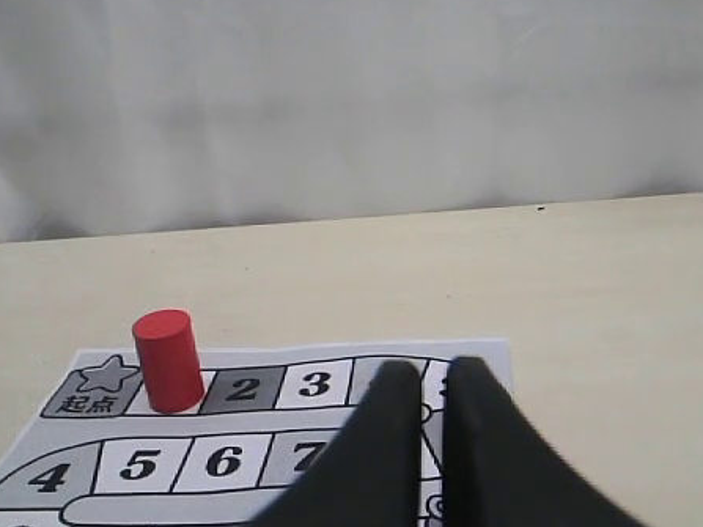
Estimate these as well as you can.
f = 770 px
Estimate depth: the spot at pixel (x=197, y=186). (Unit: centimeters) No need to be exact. About 74 cm
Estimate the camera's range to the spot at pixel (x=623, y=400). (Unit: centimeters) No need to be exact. About 46 cm
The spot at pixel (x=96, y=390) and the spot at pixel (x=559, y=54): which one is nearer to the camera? The spot at pixel (x=96, y=390)
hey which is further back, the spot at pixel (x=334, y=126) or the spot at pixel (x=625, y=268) The spot at pixel (x=334, y=126)
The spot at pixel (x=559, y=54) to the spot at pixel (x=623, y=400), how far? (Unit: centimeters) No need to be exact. About 34 cm
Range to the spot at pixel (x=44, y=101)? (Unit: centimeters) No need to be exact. About 70 cm
